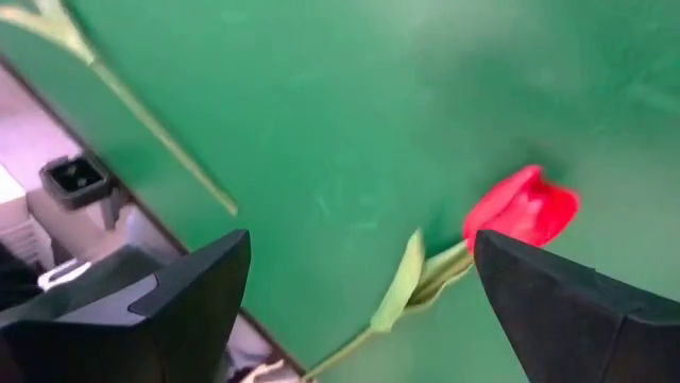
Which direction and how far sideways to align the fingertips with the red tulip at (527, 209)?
0.069 metres right
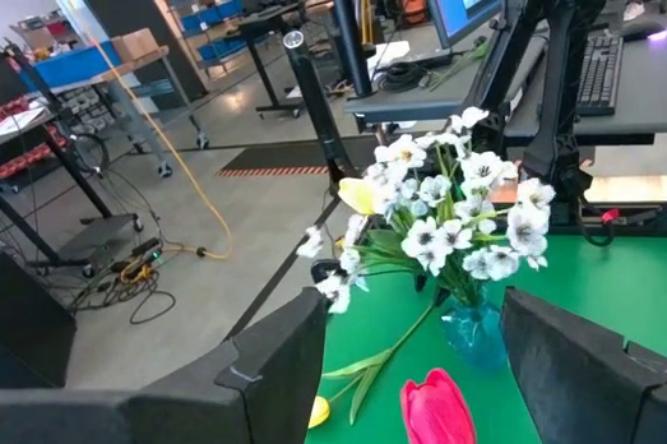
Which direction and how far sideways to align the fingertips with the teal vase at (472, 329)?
0.101 metres right
